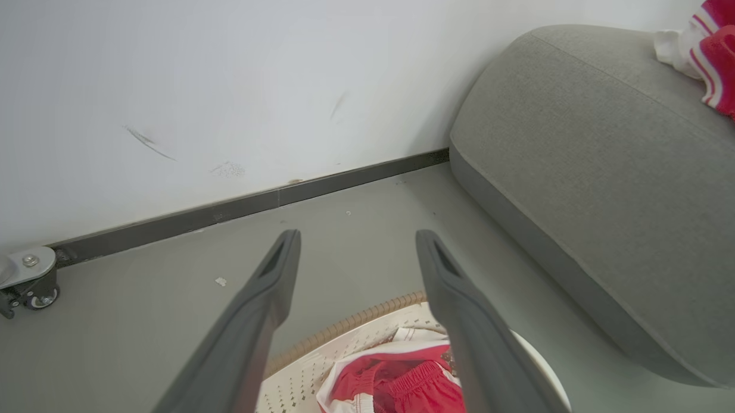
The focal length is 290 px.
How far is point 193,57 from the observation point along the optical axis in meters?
0.305

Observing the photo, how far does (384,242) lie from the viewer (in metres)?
0.539

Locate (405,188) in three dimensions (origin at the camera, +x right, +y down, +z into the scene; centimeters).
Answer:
(8.5, -3.9, 64.5)

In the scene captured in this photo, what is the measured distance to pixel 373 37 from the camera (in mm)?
393

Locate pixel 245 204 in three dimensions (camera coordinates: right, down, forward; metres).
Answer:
(-0.208, -0.003, 0.499)

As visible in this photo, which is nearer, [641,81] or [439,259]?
[439,259]

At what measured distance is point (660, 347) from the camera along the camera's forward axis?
0.378m

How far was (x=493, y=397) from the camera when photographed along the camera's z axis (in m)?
0.058

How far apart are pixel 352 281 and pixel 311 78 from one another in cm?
31.1

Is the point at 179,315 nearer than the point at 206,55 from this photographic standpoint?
No

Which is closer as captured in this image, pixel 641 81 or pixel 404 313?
pixel 404 313

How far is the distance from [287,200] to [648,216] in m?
0.528

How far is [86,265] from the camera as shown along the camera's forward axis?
40.6cm

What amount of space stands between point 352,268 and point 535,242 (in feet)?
1.041

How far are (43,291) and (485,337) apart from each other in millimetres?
522

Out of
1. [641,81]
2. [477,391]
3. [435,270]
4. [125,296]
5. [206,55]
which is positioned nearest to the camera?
[477,391]

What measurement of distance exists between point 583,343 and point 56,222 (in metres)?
0.791

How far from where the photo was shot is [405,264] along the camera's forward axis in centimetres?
51.6

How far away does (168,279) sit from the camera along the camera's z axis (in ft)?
1.372

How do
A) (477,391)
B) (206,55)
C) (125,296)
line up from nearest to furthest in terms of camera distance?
(477,391)
(206,55)
(125,296)

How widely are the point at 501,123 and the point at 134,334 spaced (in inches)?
24.07

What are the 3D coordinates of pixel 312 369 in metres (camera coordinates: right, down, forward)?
(-0.054, 0.159, 0.289)

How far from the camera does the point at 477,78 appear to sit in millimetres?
560
